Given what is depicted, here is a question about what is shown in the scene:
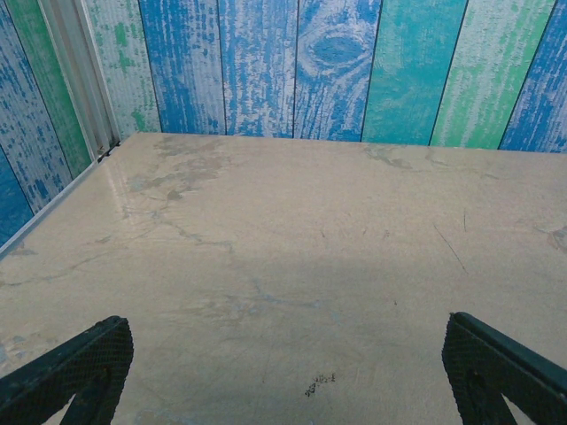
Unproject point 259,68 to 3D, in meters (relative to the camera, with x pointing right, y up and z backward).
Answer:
(-0.033, 0.185, -0.441)

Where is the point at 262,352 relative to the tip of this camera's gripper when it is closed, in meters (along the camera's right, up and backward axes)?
(-0.015, -0.055, -0.122)

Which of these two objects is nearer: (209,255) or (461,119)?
(209,255)

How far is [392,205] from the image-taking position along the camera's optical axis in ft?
1.141

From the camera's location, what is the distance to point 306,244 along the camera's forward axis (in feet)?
0.983

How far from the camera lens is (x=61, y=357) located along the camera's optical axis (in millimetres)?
69

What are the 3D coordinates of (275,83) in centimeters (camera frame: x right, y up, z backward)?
(-1.3, 16.9, -45.1)

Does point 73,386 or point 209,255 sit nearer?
point 73,386

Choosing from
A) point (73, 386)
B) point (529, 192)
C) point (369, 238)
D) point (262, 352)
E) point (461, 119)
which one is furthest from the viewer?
point (461, 119)

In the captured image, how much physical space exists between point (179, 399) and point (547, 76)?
52.1 cm

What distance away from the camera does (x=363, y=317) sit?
0.240 metres

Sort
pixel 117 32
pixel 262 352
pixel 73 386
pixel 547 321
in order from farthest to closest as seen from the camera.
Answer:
pixel 117 32 → pixel 547 321 → pixel 262 352 → pixel 73 386

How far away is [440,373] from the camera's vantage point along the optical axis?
0.682ft

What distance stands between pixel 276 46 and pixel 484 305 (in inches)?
14.18

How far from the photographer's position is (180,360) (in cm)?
21.2

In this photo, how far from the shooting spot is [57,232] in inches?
12.02

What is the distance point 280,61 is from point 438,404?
0.395 meters

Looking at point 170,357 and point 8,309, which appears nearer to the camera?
point 170,357

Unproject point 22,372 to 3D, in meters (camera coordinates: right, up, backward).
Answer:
(-0.049, -0.030, -0.064)

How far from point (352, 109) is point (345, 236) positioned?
0.224 m

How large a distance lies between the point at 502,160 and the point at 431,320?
29.6 cm

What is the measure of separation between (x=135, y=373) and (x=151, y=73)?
0.385 m

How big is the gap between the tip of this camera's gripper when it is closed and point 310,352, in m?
0.135

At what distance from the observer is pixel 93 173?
0.387 m

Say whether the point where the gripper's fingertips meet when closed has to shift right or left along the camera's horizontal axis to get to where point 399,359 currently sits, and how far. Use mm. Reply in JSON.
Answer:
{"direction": "right", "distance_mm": 71}

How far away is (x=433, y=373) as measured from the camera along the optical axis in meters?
0.208

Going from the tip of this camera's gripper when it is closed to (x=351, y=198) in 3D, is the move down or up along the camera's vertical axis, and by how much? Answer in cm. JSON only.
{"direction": "up", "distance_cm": 4.8}
